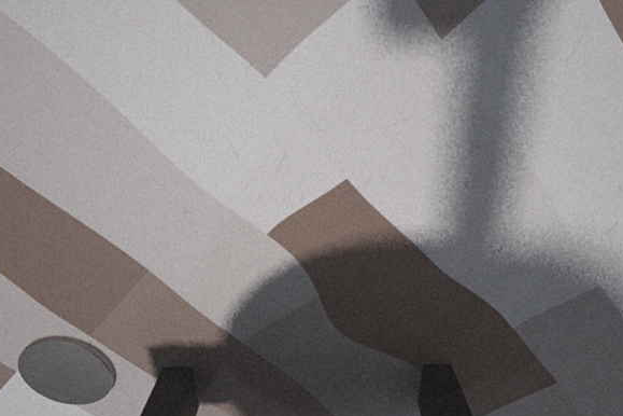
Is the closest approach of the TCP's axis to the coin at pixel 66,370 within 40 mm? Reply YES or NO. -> NO.
